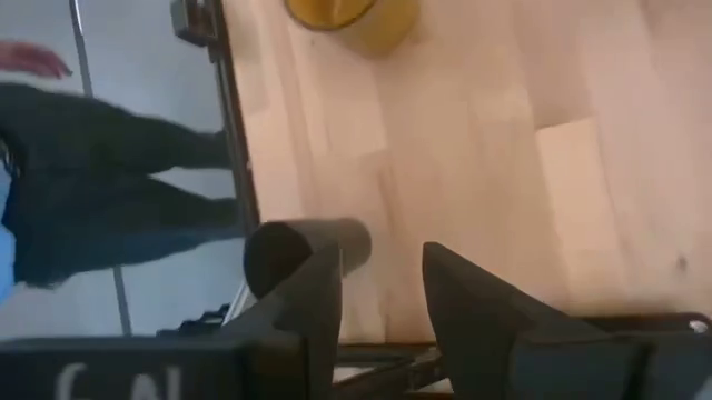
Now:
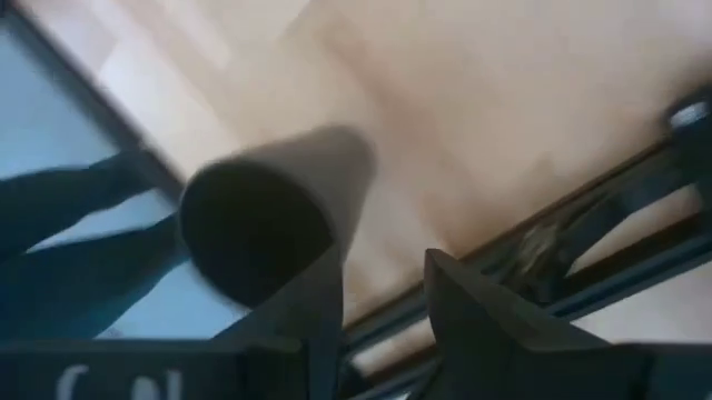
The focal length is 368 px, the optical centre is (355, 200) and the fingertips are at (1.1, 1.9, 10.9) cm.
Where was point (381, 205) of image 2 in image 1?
[359, 282]
